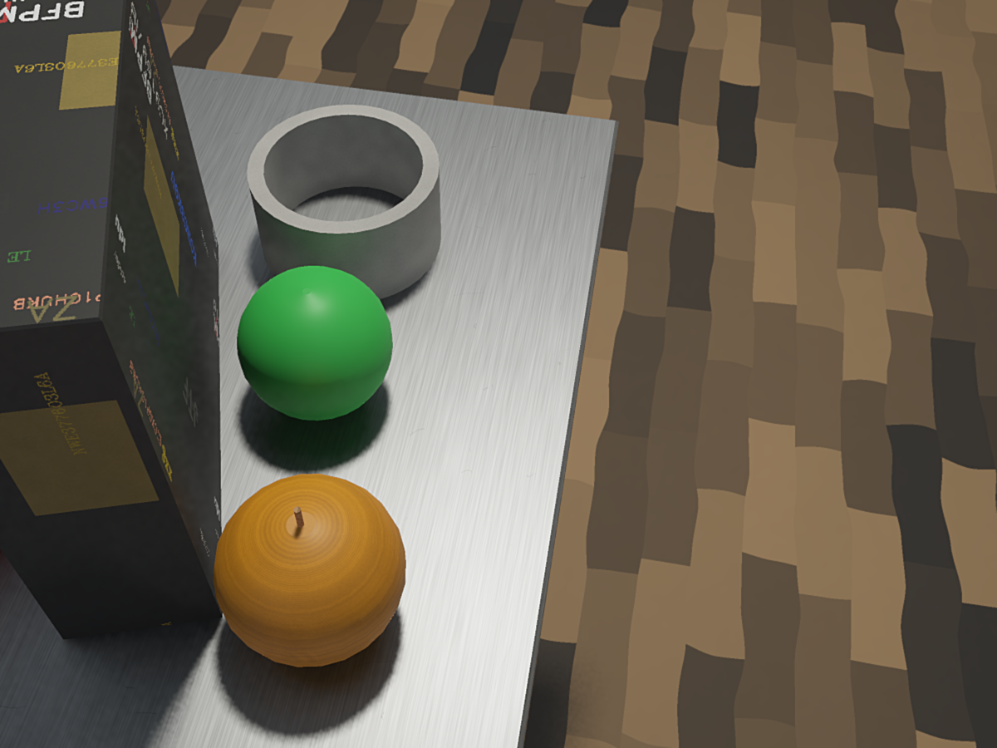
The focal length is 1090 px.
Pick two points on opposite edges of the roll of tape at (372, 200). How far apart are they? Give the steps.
Real size ≈ 8.7 cm
Edge pixels: (252, 204), (439, 199)
Apparent size = √((439 − 252)² + (204 − 199)²) = 187 px
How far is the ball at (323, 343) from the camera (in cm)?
45.0
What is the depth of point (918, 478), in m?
1.21
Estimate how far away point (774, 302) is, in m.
1.36
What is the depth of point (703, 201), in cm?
146.9
